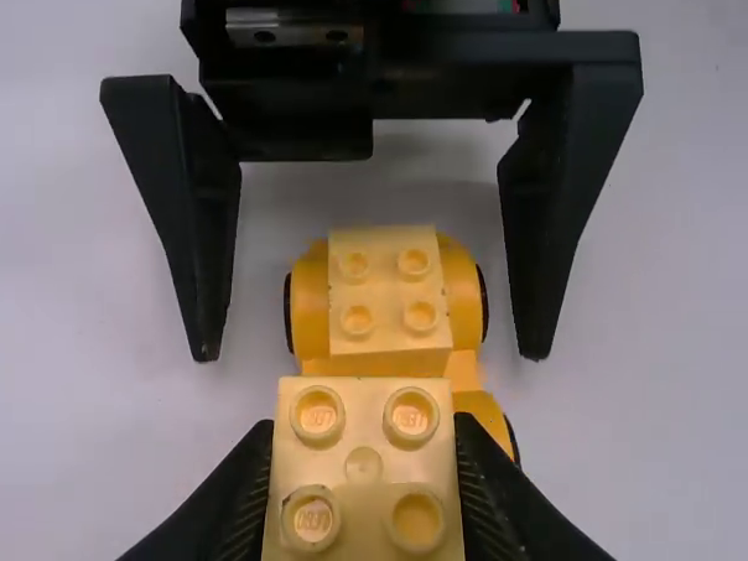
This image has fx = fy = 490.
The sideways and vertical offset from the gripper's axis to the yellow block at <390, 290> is 0.007 m to the right and 0.010 m up.
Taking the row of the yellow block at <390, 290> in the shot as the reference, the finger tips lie below it.
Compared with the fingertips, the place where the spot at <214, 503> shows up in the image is lower.
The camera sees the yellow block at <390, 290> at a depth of 0.131 m.
